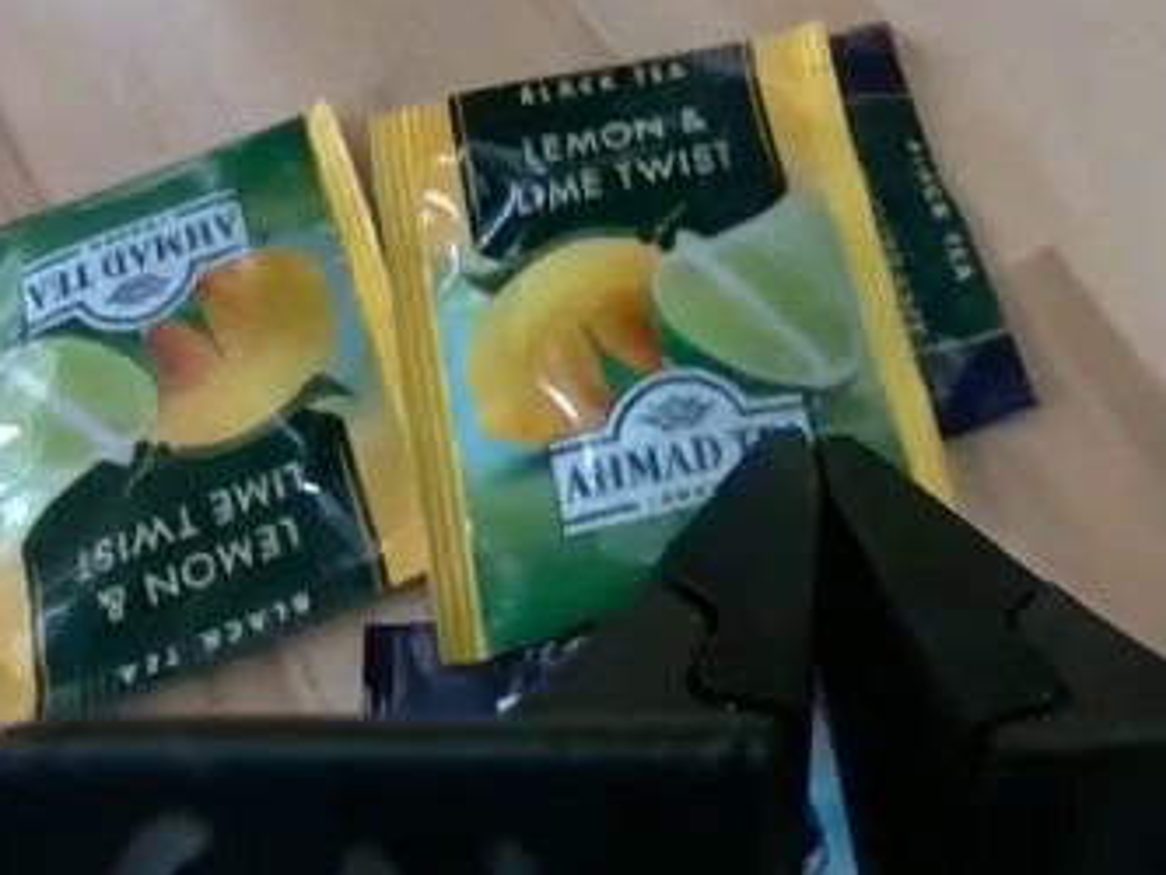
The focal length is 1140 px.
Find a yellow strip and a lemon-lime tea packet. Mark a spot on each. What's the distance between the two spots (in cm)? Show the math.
Yellow strip: pixel (418, 152), depth ~ 15.9 cm
Lemon-lime tea packet: pixel (653, 320), depth ~ 14.7 cm
Gap across the image ~ 4.1 cm
Depth gap = 15.9 - 14.7 = 1.2 cm
Total distance = sqrt(gap across the image**2 + depth gap**2) = sqrt(4.1**2 + 1.2**2) = 4.3 cm
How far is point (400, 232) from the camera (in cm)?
15.5
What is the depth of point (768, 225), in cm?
15.3
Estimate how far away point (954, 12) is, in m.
0.183
